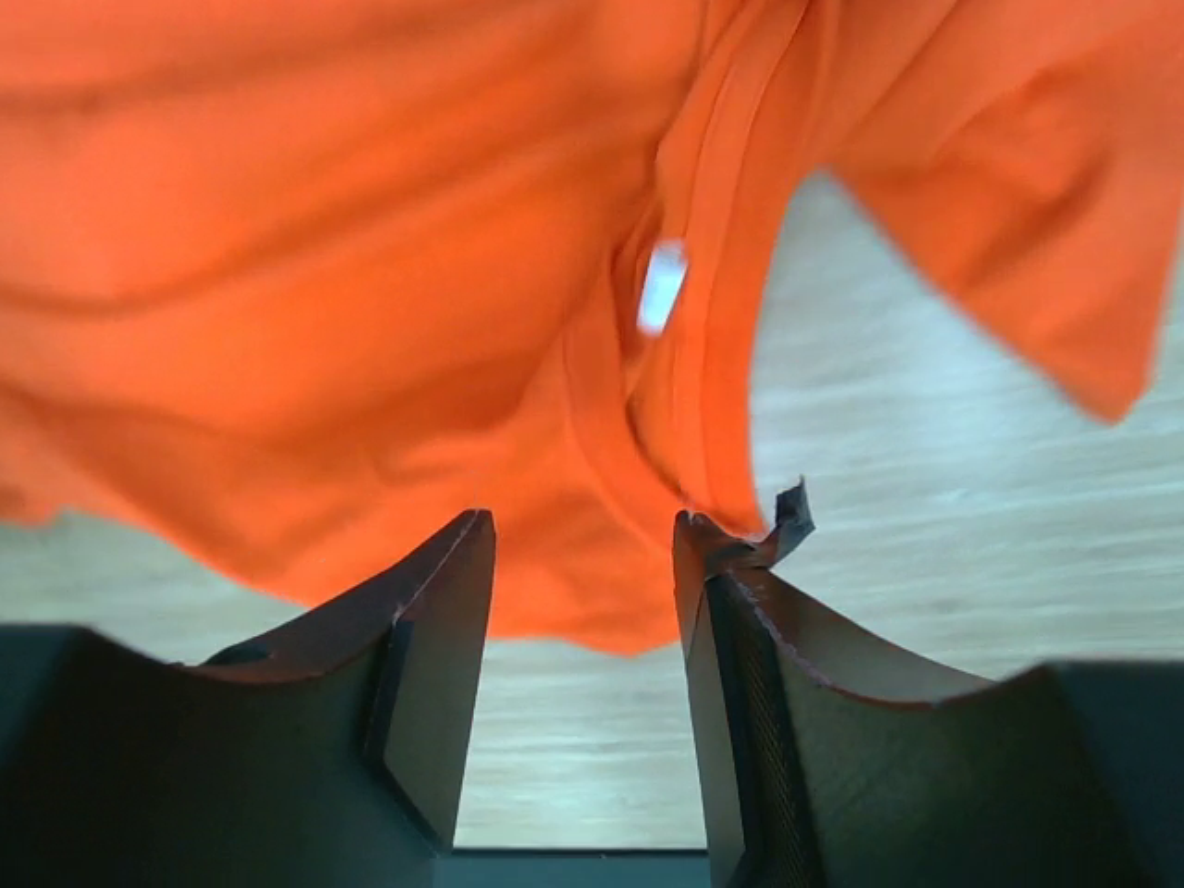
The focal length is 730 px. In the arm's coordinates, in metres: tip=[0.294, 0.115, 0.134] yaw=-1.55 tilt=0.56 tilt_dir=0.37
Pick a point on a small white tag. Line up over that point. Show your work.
Small white tag: pixel (663, 285)
Where the gripper would land: (655, 386)
Error right in the picture ~ 0.003 m
Error up in the picture ~ 0.036 m
Picture right, in the arm's axes = (cos(yaw), sin(yaw)) = (cos(-1.55), sin(-1.55)) = (0.021, -1.000)
Picture up, in the arm's axes = (-sin(yaw), cos(yaw)) = (1.000, 0.021)
Move = error right * picture right + error up * picture up = 0.003 * (0.021, -1.000) + 0.036 * (1.000, 0.021) = (0.036, -0.002) m
New position = tip + move = (0.294, 0.115) + (0.036, -0.002) = (0.330, 0.113) m
Distance to move = sqrt(0.036**2 + (-0.002)**2) = 0.036 m
Lined up to begin with (within 0.02 m)? 0.036 >= 0.02, so no
